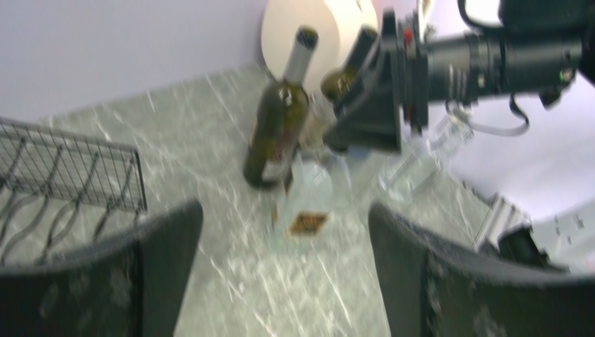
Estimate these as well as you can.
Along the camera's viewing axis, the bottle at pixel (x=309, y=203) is 38.3 centimeters out.
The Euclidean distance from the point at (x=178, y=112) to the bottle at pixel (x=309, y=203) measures 39.7 centimeters.
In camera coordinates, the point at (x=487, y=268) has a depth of 7.2 centimeters.
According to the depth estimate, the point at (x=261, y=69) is 83.0 centimeters from the camera.
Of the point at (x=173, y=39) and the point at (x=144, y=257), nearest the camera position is the point at (x=144, y=257).
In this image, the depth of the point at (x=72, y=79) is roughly 52.3 centimeters.
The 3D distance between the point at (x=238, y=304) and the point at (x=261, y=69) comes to 61.5 centimeters.
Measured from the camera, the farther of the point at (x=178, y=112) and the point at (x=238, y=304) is the point at (x=178, y=112).
